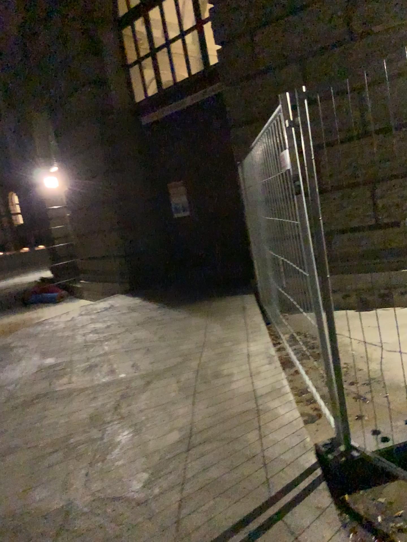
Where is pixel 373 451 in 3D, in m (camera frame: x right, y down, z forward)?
(0.83, 0.91, 2.20)

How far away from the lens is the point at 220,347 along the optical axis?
4.26 meters

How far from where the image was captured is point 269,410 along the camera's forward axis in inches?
116

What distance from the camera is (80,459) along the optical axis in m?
2.77

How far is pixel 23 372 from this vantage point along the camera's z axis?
4.52 metres

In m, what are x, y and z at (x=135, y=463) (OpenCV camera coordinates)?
(-0.39, 1.15, 2.62)

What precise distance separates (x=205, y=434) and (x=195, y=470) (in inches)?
13.9

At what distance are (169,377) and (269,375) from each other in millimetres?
834

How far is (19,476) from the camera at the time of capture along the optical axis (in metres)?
2.71

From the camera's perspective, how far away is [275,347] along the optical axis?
13.1ft

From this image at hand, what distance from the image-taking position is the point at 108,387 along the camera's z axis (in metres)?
3.76

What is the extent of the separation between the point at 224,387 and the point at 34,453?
1.37 m

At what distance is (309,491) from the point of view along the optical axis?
2.16m

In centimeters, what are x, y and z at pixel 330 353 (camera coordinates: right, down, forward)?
(65, 45, 231)

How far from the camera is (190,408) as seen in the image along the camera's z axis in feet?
10.3

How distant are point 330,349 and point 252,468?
29.8 inches
